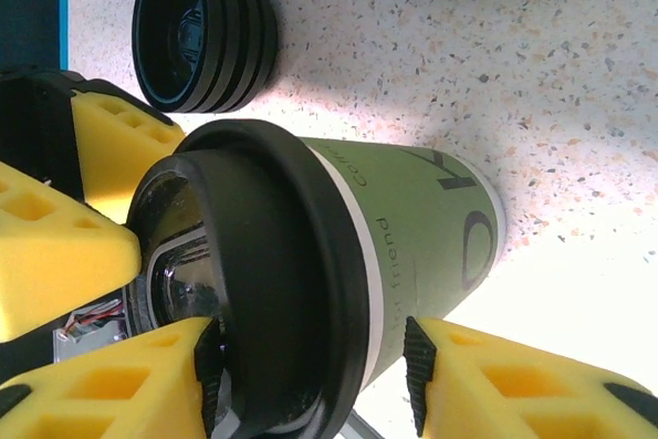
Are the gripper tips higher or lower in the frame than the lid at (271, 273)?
Lower.
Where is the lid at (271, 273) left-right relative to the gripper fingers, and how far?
Left 0.8 centimetres.
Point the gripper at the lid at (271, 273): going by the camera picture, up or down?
Up.
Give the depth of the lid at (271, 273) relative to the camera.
8.4 centimetres.
